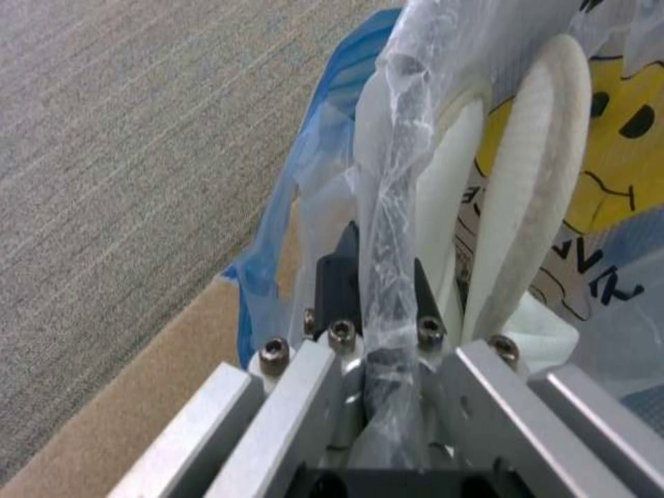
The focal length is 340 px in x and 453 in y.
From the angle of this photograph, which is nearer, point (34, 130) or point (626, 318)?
point (626, 318)

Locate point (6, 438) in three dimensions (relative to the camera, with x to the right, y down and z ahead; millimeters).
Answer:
(-439, 190, 443)

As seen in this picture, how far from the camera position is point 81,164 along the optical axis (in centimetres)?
62.8

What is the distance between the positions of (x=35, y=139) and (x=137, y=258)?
0.34 metres

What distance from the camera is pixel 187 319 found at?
479 mm

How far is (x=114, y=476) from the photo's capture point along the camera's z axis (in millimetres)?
389

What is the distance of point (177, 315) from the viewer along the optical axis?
1.633 ft

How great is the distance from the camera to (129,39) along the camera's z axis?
76.5 cm

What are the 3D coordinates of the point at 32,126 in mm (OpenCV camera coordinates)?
(-607, -190, 665)

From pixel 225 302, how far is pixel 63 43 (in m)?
0.69

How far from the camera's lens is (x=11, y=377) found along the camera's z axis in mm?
474

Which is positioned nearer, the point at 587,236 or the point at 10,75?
the point at 587,236

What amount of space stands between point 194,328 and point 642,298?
1.574 feet

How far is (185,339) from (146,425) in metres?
0.09

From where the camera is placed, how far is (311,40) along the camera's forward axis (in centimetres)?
73.0

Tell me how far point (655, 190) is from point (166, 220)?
1.992 feet

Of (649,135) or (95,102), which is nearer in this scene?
(649,135)

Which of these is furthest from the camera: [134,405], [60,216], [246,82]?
[246,82]

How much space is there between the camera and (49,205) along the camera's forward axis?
591 mm

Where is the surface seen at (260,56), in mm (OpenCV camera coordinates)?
(-155, -313, 713)

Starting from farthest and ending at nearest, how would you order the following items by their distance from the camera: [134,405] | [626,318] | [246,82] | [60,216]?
[246,82] → [60,216] → [134,405] → [626,318]

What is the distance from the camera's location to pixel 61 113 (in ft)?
2.24

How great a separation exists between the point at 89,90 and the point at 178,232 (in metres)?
0.38
